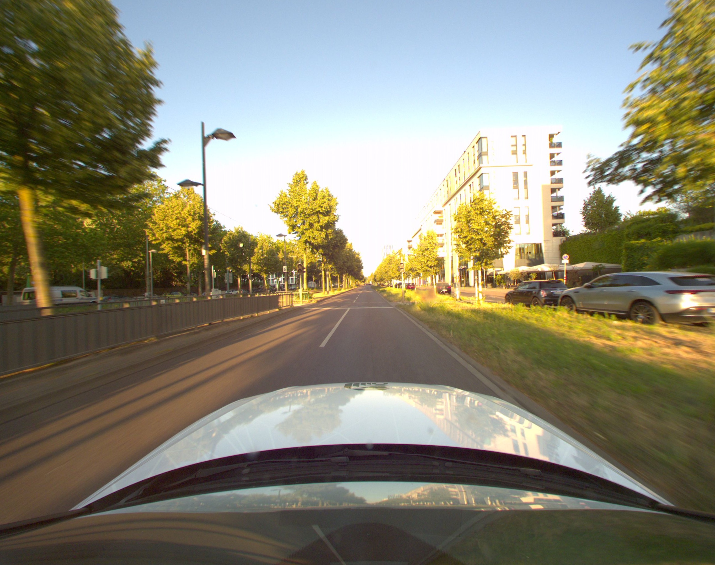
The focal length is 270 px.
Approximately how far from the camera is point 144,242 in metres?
38.6

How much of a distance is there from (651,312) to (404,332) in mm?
6907

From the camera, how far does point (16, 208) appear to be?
2320 centimetres

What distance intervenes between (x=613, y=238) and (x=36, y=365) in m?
47.0

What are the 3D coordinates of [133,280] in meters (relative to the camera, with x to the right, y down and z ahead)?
(-43.17, -0.06, 50.31)

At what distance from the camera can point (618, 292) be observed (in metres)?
8.53

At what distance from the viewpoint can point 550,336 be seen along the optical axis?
239 inches

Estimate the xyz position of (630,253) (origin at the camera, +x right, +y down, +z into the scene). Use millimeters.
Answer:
(22738, -2296, 22738)

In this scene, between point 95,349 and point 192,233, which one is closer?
point 95,349

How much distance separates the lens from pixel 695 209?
2205cm

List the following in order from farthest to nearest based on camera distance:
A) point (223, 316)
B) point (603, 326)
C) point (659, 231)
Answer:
point (659, 231), point (223, 316), point (603, 326)

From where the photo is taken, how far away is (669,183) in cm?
509

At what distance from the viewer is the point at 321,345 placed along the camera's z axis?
6.69 metres

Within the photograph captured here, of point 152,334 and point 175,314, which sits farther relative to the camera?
point 175,314

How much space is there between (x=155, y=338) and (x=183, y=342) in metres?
0.56

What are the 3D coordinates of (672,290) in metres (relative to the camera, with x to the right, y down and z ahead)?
(8.28, 0.26, 7.16)

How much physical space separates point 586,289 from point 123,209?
46.2 ft

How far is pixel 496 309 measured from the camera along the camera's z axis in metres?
11.8

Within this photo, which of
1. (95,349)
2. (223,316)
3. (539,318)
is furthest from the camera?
(223,316)

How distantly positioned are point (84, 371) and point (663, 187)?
423 inches

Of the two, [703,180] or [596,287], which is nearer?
[703,180]

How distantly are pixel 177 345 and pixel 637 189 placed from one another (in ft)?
34.0

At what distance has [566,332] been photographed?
636 centimetres
